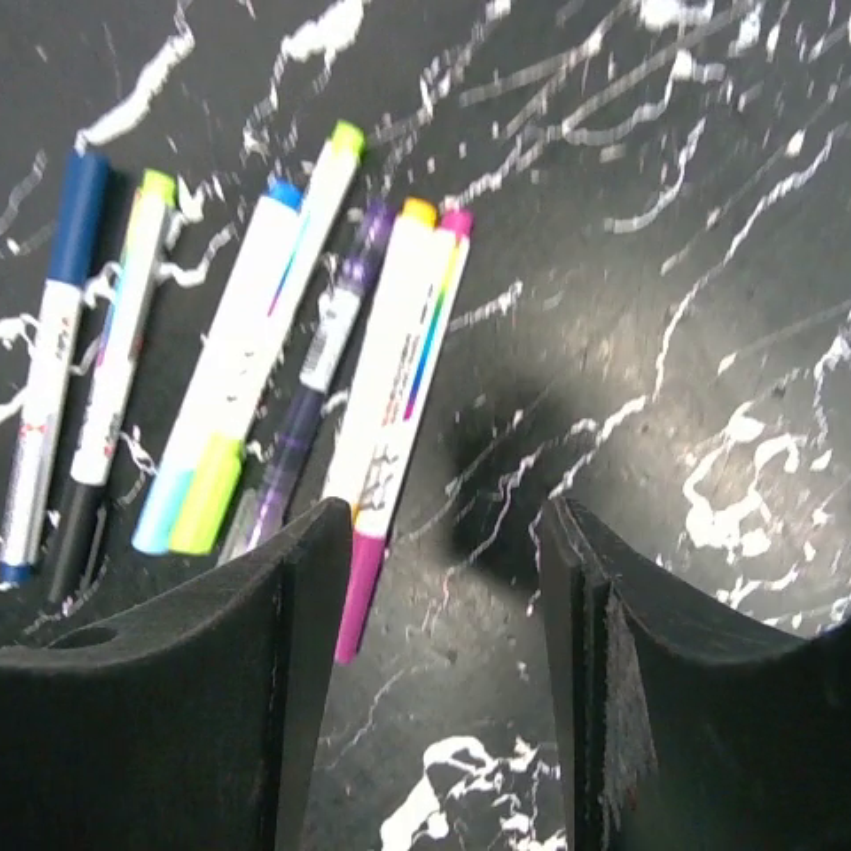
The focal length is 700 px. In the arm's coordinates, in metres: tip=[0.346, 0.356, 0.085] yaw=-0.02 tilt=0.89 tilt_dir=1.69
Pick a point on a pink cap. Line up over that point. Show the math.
Pink cap: pixel (367, 554)
Where the gripper would land: (485, 487)
Error right in the image ≈ -0.036 m
Error up in the image ≈ -0.020 m
Image right, in the arm's axes = (cos(yaw), sin(yaw)) = (cos(-0.02), sin(-0.02)) = (1.000, -0.020)
Image up, in the arm's axes = (-sin(yaw), cos(yaw)) = (0.020, 1.000)
Move = error right · image right + error up · image up = -0.036 · (1.000, -0.020) + (-0.020) · (0.020, 1.000) = (-0.036, -0.019) m
Target = tip + move = (0.346, 0.356) + (-0.036, -0.019) = (0.310, 0.337) m
Distance to move = √((-0.036)² + (-0.019)²) = 0.041 m
Lined up before moving (within 0.02 m)? 0.041 ≥ 0.02, so no
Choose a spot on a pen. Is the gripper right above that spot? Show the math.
Pen: pixel (87, 169)
Where the gripper would land: (485, 487)
Error right in the image ≈ -0.124 m
Error up in the image ≈ 0.100 m
Image right, in the arm's axes = (cos(yaw), sin(yaw)) = (cos(-0.02), sin(-0.02)) = (1.000, -0.020)
Image up, in the arm's axes = (-sin(yaw), cos(yaw)) = (0.020, 1.000)
Move = error right · image right + error up · image up = -0.124 · (1.000, -0.020) + 0.100 · (0.020, 1.000) = (-0.122, 0.102) m
Target = tip + move = (0.346, 0.356) + (-0.122, 0.102) = (0.224, 0.458) m
Distance to move = √((-0.122)² + 0.102²) = 0.159 m
Lined up (within 0.02 m)? 0.159 ≥ 0.02, so no
